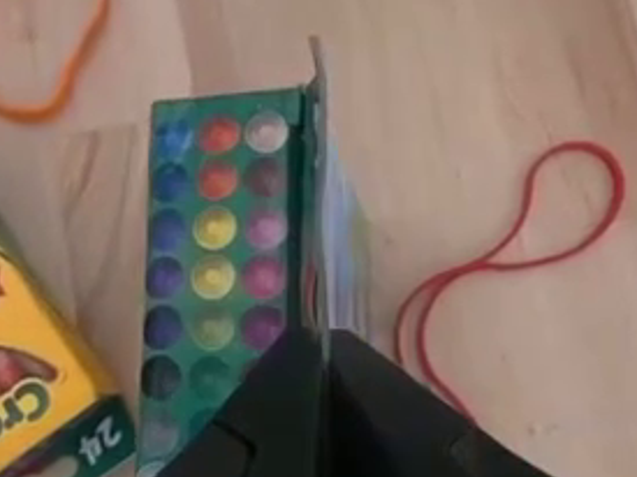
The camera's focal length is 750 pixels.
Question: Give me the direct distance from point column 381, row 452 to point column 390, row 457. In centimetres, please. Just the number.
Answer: 0.3

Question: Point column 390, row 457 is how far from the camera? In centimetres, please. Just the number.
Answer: 7.0

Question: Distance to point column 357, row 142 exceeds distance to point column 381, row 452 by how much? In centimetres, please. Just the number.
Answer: 16.3

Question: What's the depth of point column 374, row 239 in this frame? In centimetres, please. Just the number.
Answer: 23.0

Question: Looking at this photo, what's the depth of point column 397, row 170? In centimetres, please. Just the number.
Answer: 23.4

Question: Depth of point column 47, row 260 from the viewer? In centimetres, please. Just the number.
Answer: 22.4

